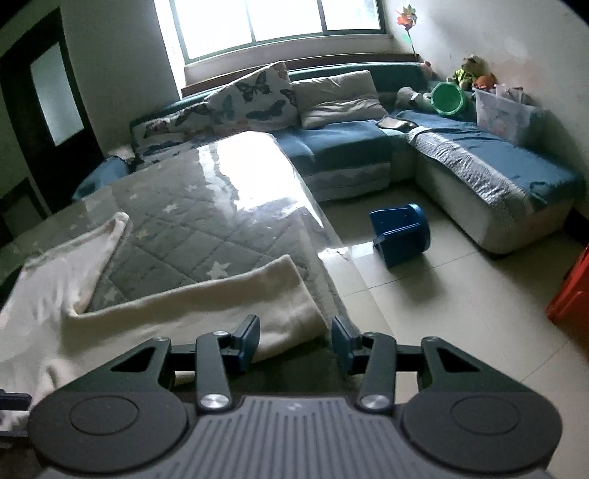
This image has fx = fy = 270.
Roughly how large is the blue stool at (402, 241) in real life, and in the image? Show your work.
Actual size: about 23.6 cm
Edge pixels: (396, 207), (406, 261)
Size in the image = sqrt((406 - 396)^2 + (261 - 207)^2) = 55 px
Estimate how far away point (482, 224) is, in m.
0.98
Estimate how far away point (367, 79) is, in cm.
160.4
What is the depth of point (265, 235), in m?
0.27
